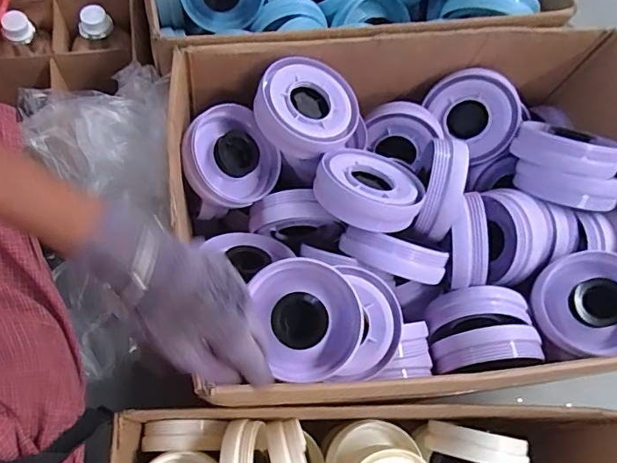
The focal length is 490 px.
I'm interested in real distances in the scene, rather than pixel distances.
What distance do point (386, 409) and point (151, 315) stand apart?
1.308 feet

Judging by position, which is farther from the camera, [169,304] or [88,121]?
[88,121]

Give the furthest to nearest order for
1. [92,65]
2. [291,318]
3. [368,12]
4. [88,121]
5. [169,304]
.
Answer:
[368,12] → [92,65] → [88,121] → [291,318] → [169,304]

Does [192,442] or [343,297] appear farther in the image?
[192,442]

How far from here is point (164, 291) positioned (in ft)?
0.945

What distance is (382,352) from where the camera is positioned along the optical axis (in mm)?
554

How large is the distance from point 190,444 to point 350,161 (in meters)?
0.431

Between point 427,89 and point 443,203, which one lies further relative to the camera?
point 427,89

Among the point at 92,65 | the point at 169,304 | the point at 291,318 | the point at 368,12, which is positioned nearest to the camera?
the point at 169,304

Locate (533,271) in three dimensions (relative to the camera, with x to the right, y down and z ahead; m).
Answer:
(0.288, 0.055, 0.687)

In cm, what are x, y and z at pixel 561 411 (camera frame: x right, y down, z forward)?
(30.1, 22.0, 62.7)

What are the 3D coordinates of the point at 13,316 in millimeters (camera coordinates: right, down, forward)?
(-277, 79, 423)

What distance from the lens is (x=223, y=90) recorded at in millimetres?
708

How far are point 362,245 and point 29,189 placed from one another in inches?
16.18

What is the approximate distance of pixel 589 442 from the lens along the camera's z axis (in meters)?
0.696

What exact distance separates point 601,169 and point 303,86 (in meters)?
0.400

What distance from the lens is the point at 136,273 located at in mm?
277

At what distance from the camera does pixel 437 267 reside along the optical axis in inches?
24.31

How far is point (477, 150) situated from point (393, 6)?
0.261m

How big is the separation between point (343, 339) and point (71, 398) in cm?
28.4

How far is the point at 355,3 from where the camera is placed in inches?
31.88

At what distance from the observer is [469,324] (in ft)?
2.130

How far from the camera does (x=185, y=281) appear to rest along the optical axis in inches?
11.61
